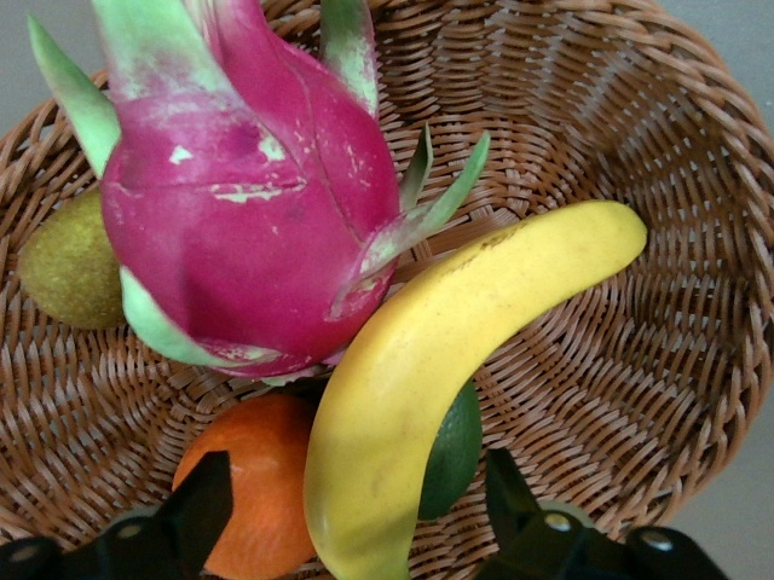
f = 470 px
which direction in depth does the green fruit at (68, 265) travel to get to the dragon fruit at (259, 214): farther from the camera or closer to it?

closer

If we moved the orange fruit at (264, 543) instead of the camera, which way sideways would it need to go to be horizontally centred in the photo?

right

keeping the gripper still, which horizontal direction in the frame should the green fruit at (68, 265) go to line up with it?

right

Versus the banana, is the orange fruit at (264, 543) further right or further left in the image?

left

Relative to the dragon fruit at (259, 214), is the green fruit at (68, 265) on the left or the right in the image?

left

